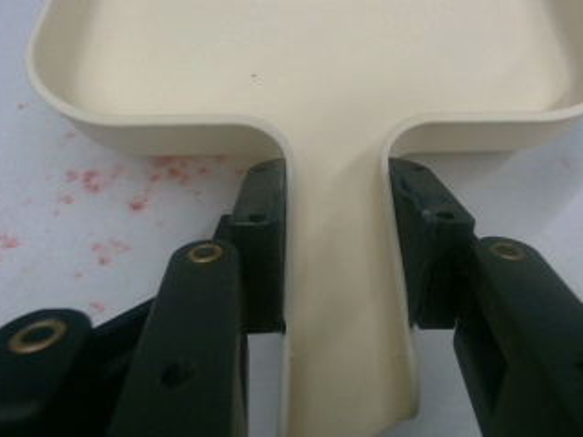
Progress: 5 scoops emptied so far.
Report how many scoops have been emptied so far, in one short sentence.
5 scoops have been emptied so far.
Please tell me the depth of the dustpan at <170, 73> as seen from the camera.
About 12.1 centimetres.
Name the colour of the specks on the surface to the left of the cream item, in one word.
Red
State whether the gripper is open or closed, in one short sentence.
The gripper is closed on the narrow part of the cream item.
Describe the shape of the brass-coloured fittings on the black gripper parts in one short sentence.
The brass-coloured fittings are round rings.
